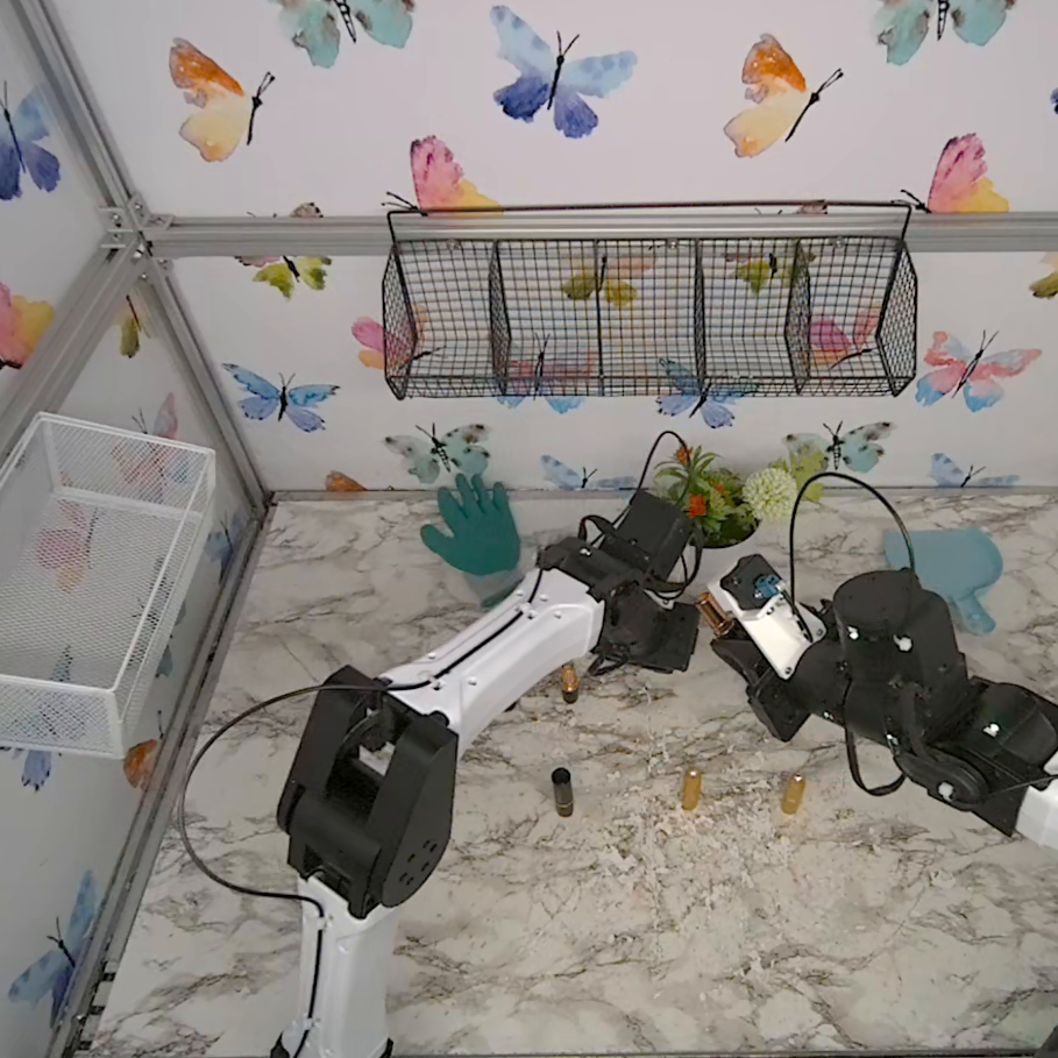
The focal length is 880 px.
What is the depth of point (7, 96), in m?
0.79
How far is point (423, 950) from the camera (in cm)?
85.2
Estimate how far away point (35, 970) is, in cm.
82.7
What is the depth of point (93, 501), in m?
0.82
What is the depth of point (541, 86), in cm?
86.2
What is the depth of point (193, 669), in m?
1.11
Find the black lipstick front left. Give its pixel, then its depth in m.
(565, 797), 0.907 m
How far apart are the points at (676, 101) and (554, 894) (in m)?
0.80
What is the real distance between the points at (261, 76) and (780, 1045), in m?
1.04
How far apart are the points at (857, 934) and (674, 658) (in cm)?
32.9
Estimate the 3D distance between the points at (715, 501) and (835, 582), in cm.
25.6
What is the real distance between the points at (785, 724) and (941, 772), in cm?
15.5
